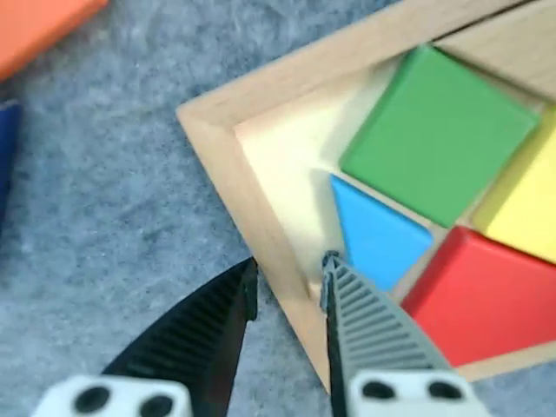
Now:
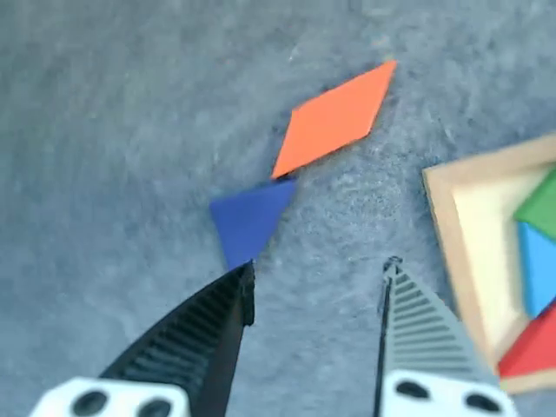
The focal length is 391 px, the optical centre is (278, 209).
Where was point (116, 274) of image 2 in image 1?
out of view
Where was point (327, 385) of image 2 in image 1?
hidden
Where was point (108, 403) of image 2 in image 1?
on the gripper
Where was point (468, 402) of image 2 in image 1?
on the gripper
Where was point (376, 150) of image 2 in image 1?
[140, 36]
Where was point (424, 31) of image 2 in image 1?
out of view
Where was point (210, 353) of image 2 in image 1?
on the gripper
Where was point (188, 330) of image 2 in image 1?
on the gripper
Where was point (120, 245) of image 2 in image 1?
out of view
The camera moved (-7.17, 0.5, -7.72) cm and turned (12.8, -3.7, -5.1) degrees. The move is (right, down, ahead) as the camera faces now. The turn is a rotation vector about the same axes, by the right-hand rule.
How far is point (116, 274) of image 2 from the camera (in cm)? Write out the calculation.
Match in image 1: out of view, so can't triangulate
Estimated depth ~ 21.6 cm
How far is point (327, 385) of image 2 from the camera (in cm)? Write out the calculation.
Match in image 1: hidden, so can't triangulate
Estimated depth ~ 21.4 cm
